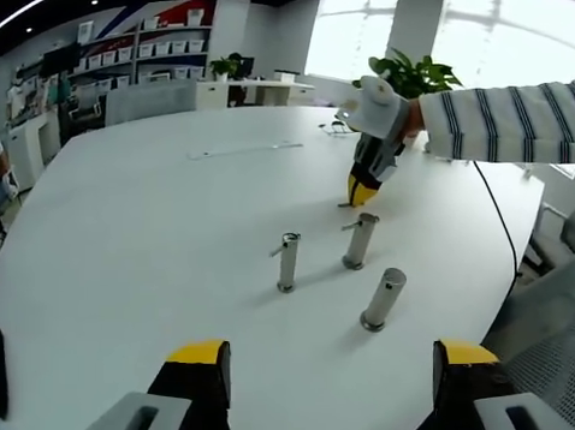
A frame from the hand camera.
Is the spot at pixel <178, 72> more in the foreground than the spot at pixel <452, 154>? no
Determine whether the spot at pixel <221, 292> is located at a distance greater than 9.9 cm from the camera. yes
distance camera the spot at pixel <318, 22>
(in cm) 326.2 cm
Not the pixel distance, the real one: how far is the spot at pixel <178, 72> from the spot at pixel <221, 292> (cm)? 519.8 cm
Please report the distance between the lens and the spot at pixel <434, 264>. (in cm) 29.2 cm
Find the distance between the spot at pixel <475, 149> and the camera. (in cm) 24.5 cm
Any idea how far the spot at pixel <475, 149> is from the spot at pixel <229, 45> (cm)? 533.7 cm
